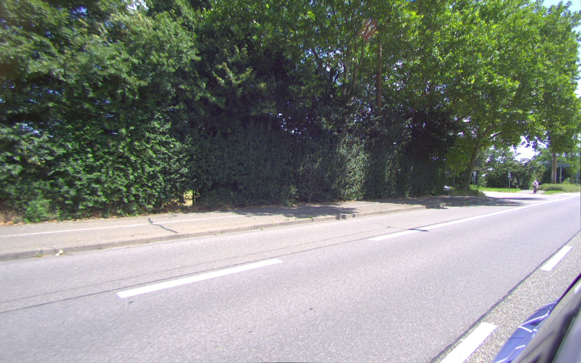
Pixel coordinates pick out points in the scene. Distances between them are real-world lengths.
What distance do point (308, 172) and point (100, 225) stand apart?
9.69 m

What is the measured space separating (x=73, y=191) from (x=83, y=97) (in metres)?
2.86

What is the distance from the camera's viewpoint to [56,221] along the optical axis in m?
8.76

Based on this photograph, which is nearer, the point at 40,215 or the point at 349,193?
the point at 40,215

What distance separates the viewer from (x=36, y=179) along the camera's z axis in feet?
29.2

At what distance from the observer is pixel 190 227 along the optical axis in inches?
335

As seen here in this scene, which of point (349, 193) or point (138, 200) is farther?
point (349, 193)

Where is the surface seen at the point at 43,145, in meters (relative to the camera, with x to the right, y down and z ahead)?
(-7.16, -0.91, 8.86)

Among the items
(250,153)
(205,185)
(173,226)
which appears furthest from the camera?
(250,153)

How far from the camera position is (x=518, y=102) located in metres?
22.3

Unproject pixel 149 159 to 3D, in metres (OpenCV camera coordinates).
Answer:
(-4.83, -0.63, 10.59)

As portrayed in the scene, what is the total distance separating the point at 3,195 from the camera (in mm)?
8379

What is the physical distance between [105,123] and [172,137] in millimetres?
2225

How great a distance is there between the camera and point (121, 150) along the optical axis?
9.93m

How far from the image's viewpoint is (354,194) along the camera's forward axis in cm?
1807

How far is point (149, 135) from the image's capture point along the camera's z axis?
10.3 meters

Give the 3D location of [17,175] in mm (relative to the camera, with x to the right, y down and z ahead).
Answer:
(-7702, -68, 8584)

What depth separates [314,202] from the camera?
632 inches

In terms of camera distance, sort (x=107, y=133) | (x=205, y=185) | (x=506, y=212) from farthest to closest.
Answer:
(x=506, y=212) > (x=205, y=185) > (x=107, y=133)

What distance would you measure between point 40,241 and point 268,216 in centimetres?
650

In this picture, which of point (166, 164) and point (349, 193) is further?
point (349, 193)

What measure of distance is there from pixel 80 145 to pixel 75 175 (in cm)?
92

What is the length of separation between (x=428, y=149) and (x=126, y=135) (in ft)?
70.7
